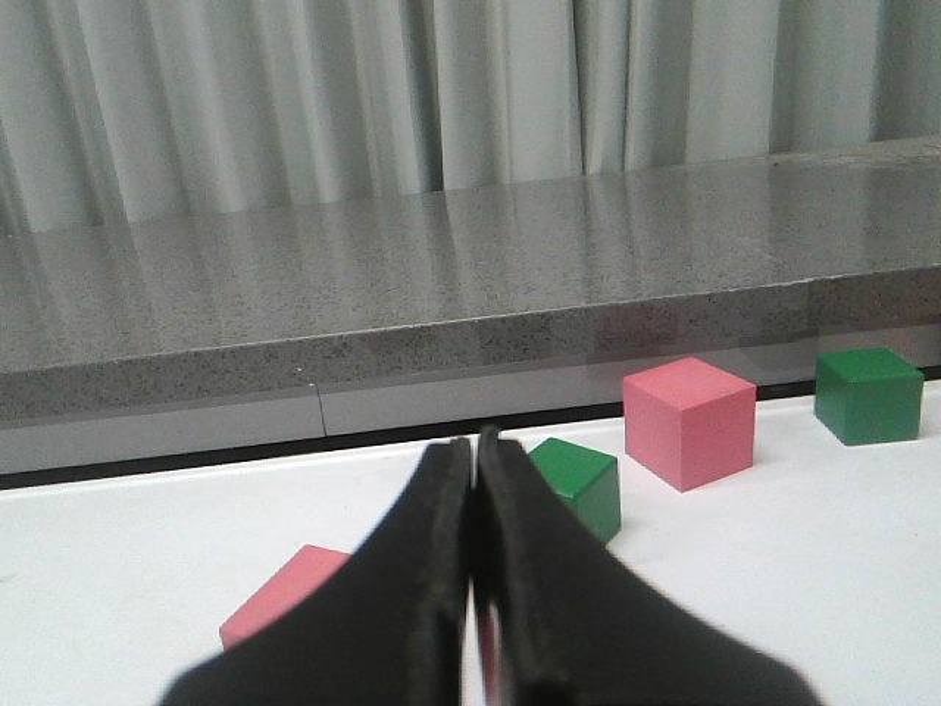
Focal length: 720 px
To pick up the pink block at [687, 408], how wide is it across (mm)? To fit around the pink block at [687, 408], the fingers should spread 82mm.
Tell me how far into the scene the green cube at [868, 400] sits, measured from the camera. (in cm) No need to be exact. Seen from the camera, the green cube at [868, 400] lies at a depth of 48cm.
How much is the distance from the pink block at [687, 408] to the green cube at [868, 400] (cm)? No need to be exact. Measured in 3D, the distance from the pink block at [687, 408] to the green cube at [868, 400] is 13cm.
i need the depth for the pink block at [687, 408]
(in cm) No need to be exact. Looking through the camera, the pink block at [687, 408] is about 45cm away.
